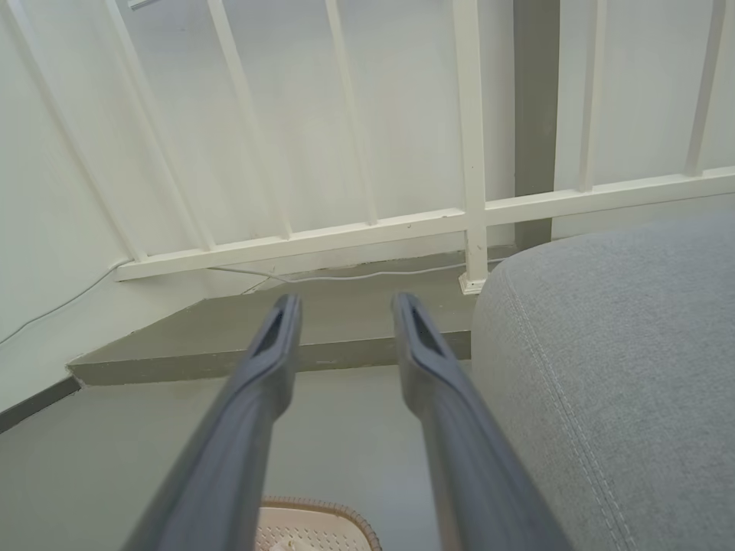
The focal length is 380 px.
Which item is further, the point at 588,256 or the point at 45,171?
the point at 45,171

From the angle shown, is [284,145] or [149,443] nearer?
[149,443]

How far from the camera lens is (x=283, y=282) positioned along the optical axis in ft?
3.34

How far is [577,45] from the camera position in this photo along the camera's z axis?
2.478 feet

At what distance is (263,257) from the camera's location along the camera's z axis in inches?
32.23

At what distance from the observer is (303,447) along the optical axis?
632 millimetres

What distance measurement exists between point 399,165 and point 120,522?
3.013 ft

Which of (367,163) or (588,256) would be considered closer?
(588,256)

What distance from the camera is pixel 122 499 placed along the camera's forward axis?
58.9 centimetres

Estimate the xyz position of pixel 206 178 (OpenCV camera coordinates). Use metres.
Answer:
(-0.430, -0.258, 0.955)

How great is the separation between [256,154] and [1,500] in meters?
0.83

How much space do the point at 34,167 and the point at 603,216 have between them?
1280mm

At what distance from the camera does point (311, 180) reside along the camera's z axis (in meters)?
0.97

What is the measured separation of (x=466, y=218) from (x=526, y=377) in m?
0.48

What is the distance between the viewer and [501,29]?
0.80 metres

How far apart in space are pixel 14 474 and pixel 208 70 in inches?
38.04

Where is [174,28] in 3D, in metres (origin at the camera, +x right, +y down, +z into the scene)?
(-0.434, -0.560, 0.787)

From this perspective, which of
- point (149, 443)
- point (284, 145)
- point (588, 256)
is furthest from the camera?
point (284, 145)

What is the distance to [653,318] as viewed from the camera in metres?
0.29

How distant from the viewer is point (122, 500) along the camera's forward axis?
587 mm

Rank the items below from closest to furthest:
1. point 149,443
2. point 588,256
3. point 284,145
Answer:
1. point 588,256
2. point 149,443
3. point 284,145

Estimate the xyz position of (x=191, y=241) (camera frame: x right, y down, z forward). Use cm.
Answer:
(-47.6, -9.1, 96.8)

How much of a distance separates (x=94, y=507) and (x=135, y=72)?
78.4 cm
